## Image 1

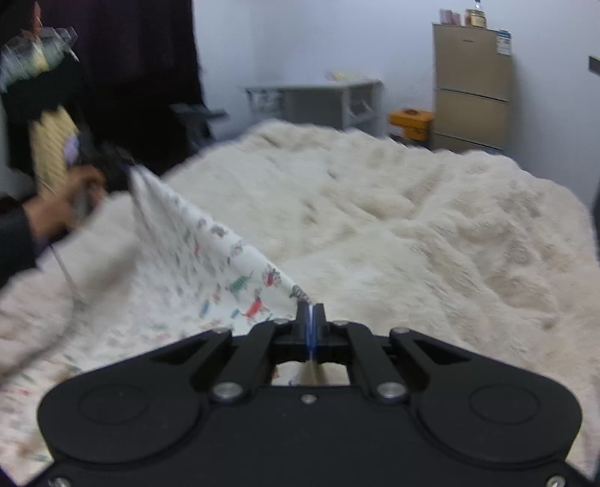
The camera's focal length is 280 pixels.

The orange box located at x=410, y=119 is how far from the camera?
Roughly 53.9 in.
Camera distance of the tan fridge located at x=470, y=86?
Roughly 39.8 in.
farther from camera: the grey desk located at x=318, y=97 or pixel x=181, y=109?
The grey desk located at x=318, y=97.
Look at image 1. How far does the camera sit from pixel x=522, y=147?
Roughly 51.0 in.
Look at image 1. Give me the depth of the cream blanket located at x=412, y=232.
Roughly 14.7 in.
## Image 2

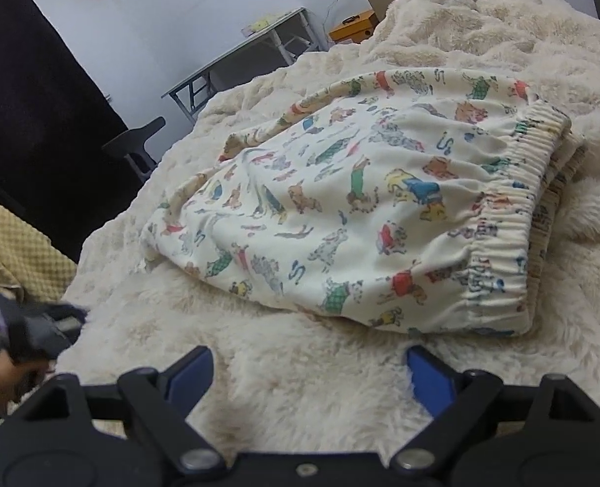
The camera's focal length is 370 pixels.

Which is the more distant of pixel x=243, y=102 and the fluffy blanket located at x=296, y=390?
Pixel x=243, y=102.
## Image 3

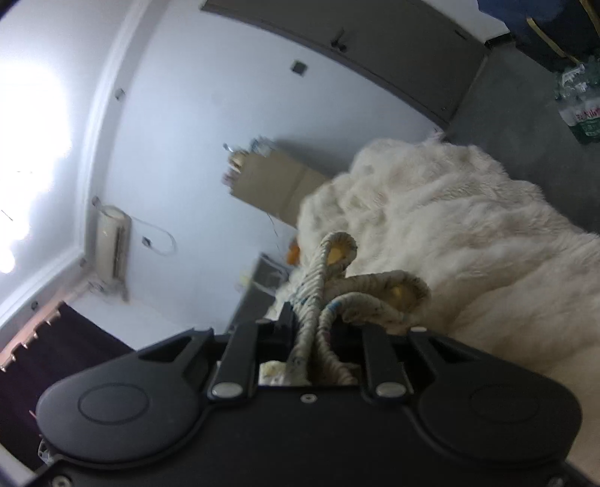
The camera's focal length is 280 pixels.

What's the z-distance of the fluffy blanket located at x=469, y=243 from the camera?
Roughly 8.4 in.
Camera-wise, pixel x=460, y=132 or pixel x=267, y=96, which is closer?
Pixel x=460, y=132.
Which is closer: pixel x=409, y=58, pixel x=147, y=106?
Pixel x=409, y=58.
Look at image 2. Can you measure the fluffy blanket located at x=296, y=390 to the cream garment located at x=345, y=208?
Roughly 3.5 in.
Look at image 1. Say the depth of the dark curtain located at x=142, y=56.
Roughly 54.8 in.
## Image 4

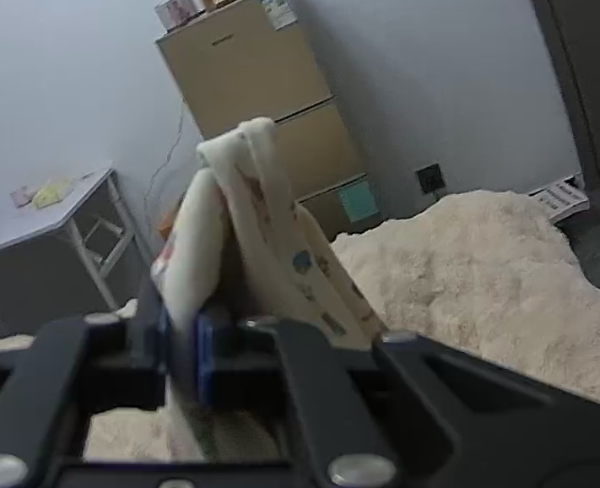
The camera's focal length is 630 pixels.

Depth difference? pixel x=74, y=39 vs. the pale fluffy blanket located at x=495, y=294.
Roughly 52.4 in.
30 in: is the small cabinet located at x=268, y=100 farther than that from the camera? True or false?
True.
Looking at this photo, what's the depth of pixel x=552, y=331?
Roughly 30.9 in.
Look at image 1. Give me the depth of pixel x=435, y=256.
Roughly 13.0 in.
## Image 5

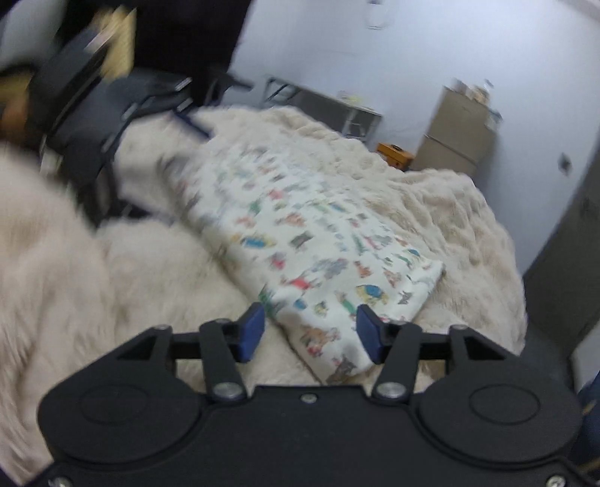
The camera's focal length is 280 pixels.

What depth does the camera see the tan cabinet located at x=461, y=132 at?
Roughly 55.8 in.
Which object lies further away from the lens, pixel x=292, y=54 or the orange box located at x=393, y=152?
Pixel x=292, y=54.
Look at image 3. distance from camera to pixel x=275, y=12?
Roughly 60.0 in.
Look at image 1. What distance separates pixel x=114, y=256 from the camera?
Roughly 23.0 in.
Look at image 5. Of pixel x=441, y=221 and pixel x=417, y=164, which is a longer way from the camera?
Pixel x=417, y=164.
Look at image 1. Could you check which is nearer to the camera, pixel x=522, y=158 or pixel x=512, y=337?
Pixel x=512, y=337.
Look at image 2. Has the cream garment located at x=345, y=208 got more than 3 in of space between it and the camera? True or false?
True.
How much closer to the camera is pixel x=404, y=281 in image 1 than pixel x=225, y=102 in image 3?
62.1 in.
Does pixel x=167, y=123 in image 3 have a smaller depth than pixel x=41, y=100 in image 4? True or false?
True.
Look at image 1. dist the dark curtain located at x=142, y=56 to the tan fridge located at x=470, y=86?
Roughly 82.5 in.
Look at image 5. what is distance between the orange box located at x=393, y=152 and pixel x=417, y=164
Roughly 8.7 in.
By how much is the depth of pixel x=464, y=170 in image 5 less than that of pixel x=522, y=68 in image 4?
26.8 in.
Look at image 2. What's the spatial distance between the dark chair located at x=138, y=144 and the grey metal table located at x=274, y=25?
Roughly 37.0 in.
